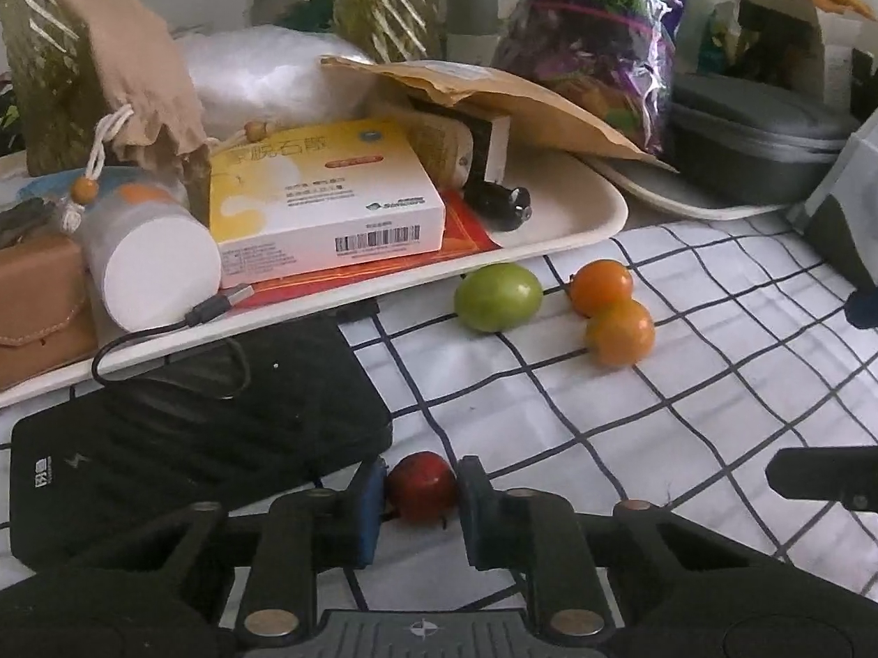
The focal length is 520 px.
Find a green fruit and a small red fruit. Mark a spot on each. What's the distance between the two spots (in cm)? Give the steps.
Green fruit: pixel (497, 297), depth ~ 21.0 cm
Small red fruit: pixel (422, 486), depth ~ 14.8 cm
Offset across the image ~ 6.8 cm
Depth offset = 21.0 - 14.8 = 6.2 cm
Distance = sqrt(offset across the image**2 + depth offset**2) = sqrt(6.8**2 + 6.2**2) = 9.2 cm
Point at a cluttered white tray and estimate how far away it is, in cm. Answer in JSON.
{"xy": [602, 221], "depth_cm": 26.9}
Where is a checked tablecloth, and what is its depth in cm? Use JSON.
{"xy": [741, 388], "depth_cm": 20.1}
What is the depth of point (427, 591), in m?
0.142
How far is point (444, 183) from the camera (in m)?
0.291
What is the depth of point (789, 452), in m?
0.129
